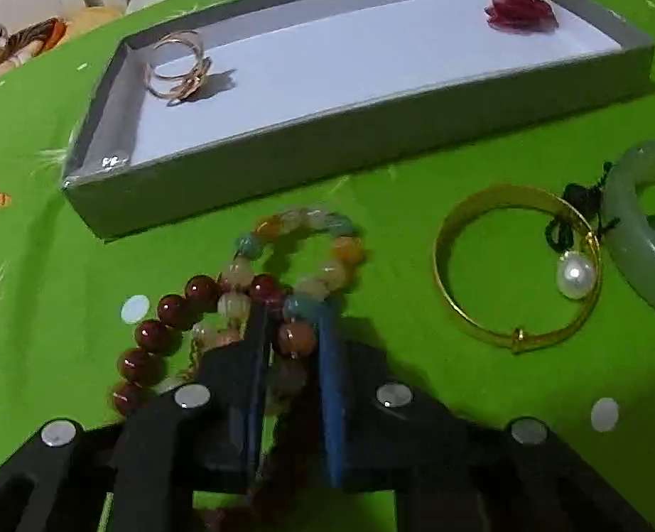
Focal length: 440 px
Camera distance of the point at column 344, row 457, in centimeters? 7.3 centimeters
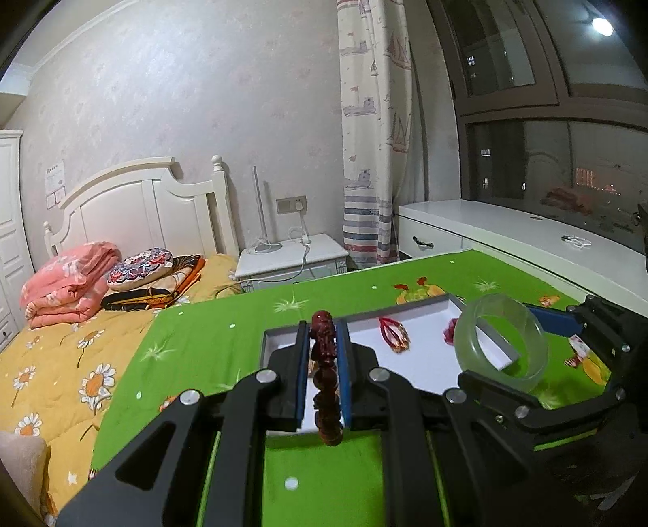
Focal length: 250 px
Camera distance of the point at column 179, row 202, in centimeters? 120.1 centimeters
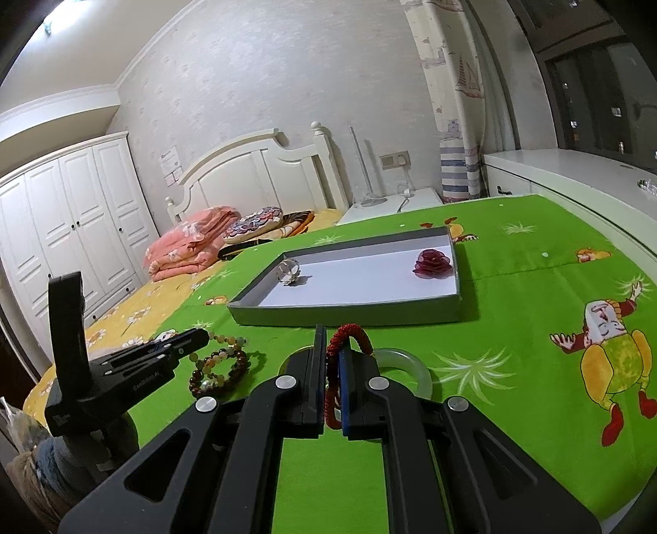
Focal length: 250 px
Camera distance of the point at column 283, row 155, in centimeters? 145.7 centimeters
